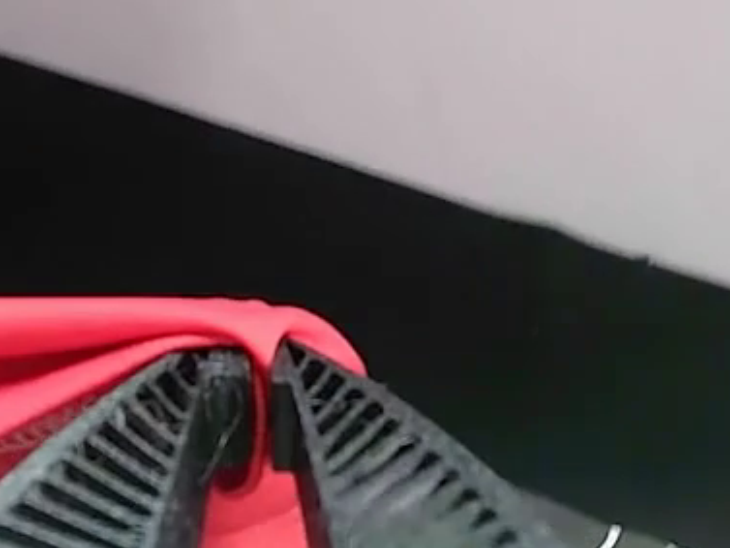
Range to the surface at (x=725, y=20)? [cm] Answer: 34.7 cm
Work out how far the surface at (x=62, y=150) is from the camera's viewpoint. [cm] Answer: 38.4 cm
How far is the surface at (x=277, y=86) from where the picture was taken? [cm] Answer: 40.7 cm
